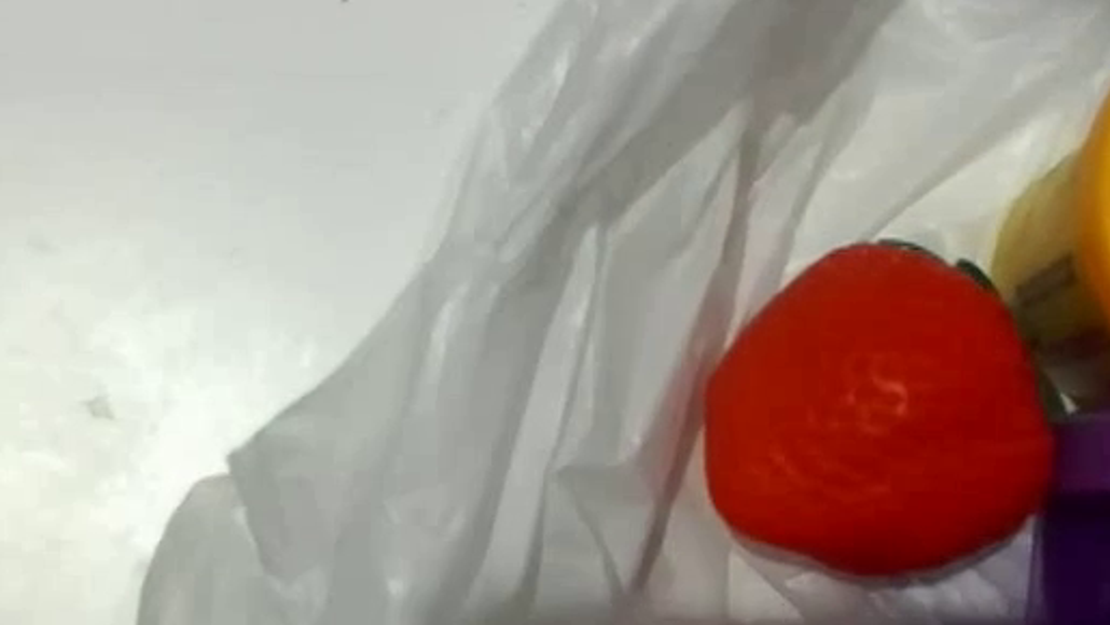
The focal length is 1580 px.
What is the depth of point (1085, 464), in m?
0.211
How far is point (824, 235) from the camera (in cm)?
23.5
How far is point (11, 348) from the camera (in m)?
0.238
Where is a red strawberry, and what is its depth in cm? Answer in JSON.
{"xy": [878, 455], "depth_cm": 20.2}
